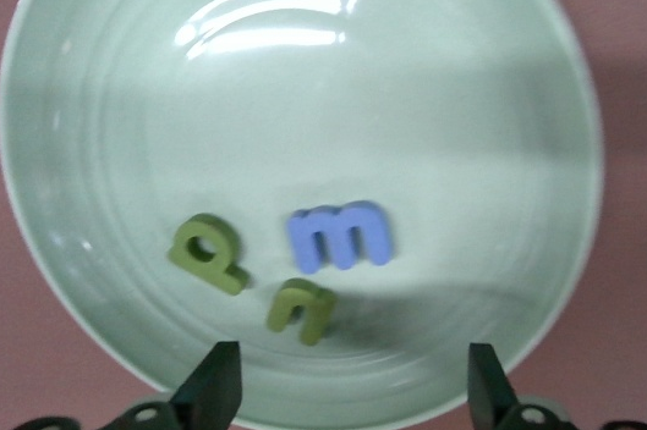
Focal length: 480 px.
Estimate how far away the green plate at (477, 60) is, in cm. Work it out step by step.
Real size ~ 19.8 cm
Edges: (3, 168), (603, 168)
Size in the image = 603 - 3 = 600 px
Distance = focal length * real size / size in the image = 480 * 19.8 / 600 = 15.8 cm
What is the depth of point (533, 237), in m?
0.165
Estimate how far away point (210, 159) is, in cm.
17.8
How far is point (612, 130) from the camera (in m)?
0.166
